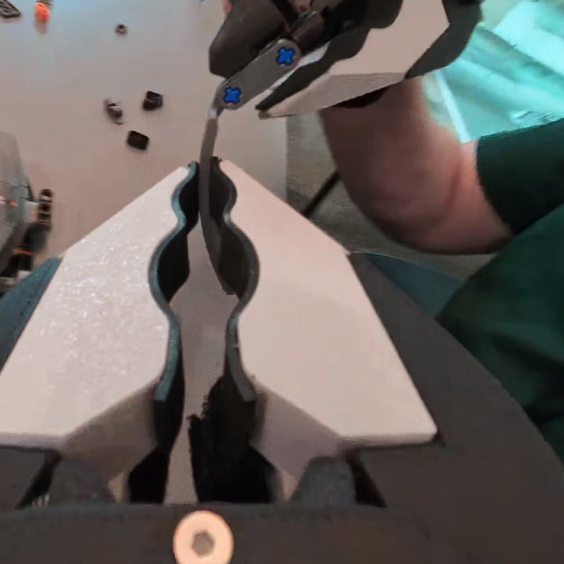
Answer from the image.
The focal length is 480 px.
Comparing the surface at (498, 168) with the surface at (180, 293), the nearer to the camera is the surface at (180, 293).
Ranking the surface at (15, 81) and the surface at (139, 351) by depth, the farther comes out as the surface at (15, 81).
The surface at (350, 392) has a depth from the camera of seven centimetres.
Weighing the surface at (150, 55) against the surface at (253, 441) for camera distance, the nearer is the surface at (253, 441).
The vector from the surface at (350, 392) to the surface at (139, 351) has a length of three centimetres.
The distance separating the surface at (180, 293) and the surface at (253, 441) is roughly twenty centimetres.
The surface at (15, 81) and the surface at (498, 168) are forty centimetres apart.
